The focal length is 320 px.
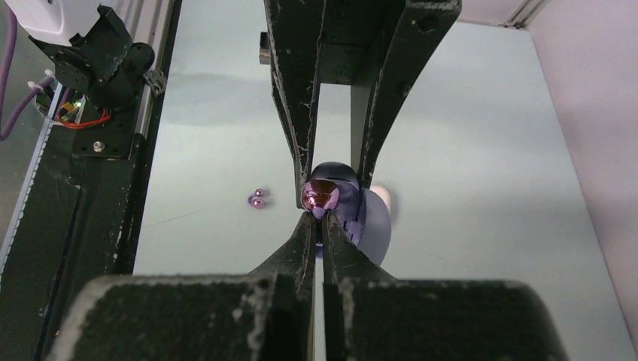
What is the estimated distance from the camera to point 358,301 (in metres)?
0.035

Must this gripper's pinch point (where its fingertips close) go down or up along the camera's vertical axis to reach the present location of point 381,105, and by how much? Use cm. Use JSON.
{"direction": "up", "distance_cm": 5.3}

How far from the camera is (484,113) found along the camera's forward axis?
58.8 centimetres

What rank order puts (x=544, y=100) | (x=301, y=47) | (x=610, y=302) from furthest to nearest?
1. (x=544, y=100)
2. (x=610, y=302)
3. (x=301, y=47)

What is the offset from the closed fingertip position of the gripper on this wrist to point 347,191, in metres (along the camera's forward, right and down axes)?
(0.014, 0.013, -0.012)

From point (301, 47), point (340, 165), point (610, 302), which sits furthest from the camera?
point (610, 302)

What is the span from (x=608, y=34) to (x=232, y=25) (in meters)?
0.641

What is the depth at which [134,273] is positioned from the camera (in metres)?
0.404

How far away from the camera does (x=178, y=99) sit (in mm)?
500

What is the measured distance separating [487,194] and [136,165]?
21.26 inches

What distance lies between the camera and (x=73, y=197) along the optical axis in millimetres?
419

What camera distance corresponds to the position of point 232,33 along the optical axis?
56.2 centimetres

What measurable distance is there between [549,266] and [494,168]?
0.567ft

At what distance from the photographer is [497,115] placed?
591 mm

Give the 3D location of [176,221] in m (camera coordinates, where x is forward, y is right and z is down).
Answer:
(0.434, -0.195, 0.053)

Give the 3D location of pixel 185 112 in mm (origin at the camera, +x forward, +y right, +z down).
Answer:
(494, -209, -106)

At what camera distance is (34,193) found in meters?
0.413

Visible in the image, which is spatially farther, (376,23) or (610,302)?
(610,302)

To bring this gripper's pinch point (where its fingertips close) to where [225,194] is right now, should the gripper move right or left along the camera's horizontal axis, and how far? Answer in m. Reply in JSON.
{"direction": "left", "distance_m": 0.136}

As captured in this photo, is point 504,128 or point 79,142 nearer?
point 79,142

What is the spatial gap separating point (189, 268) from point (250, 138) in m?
0.205

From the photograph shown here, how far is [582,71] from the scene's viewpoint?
57.7cm

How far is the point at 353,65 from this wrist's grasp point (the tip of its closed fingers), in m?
0.081

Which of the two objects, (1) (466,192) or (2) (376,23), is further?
(1) (466,192)

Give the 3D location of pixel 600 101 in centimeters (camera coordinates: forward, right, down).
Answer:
(54.3, 47.2, -13.7)

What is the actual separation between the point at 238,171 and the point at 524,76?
58.6cm

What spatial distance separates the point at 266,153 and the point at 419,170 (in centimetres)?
24.4
